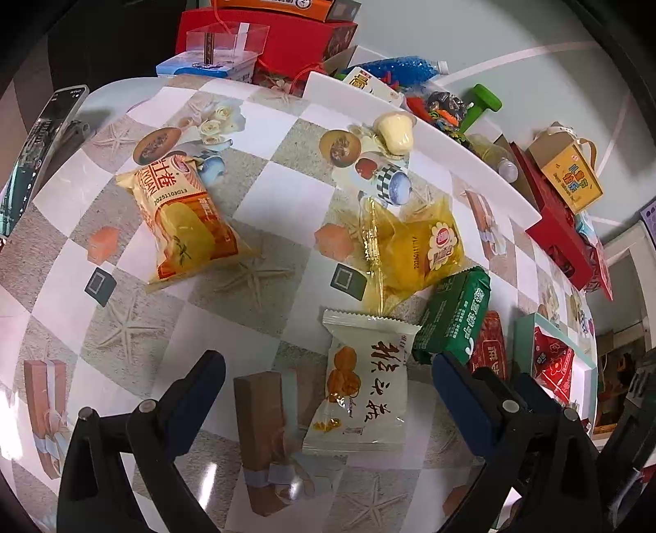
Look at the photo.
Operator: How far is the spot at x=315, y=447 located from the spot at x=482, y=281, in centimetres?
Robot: 15.6 cm
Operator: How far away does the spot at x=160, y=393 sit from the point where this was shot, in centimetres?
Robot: 11.0 cm
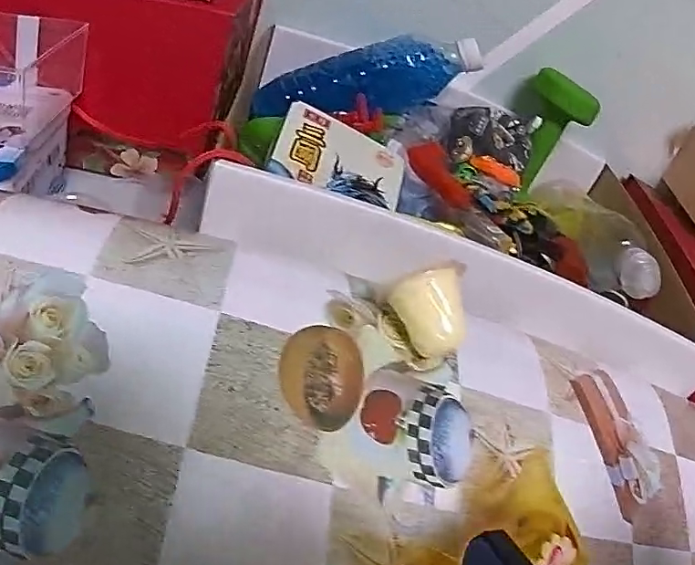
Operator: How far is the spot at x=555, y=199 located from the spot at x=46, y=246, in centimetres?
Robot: 53.1 cm
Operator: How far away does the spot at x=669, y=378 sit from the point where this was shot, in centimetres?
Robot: 38.5 cm
